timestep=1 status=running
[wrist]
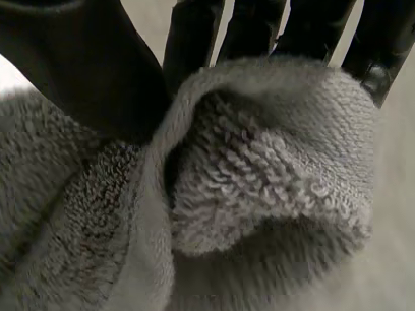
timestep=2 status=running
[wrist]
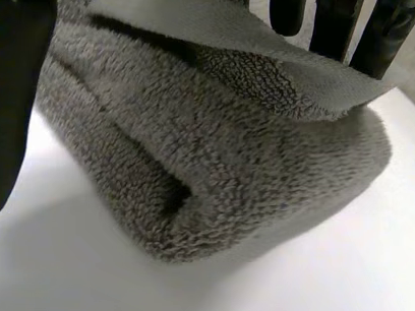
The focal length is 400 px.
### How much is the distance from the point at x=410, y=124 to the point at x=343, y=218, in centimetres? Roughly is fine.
About 32 cm.

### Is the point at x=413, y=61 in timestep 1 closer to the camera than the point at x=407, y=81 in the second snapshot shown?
Yes.

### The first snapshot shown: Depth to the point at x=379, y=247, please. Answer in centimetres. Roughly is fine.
About 54 cm.

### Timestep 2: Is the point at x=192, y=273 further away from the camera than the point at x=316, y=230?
No.

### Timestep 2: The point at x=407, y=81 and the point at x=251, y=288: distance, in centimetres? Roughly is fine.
About 54 cm.

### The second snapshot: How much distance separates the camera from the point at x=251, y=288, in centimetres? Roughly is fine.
About 17 cm.

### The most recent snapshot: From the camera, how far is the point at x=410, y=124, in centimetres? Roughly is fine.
About 51 cm.

